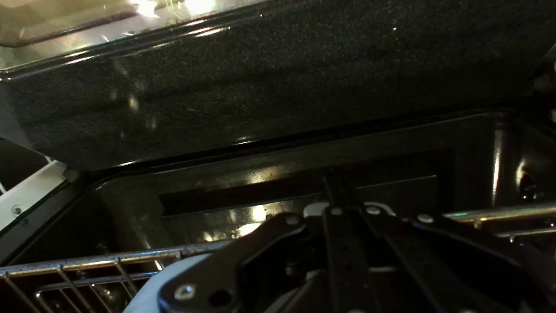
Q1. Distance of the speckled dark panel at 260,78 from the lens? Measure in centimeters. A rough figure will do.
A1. 29 cm.

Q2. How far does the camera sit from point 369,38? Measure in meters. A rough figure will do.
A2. 0.26 m.

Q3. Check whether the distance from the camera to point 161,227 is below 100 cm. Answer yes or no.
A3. Yes.

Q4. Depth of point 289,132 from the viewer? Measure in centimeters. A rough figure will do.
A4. 39 cm.

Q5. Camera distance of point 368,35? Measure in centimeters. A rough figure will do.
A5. 25 cm.

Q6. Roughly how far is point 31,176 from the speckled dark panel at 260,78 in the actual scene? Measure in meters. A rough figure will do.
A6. 0.41 m.

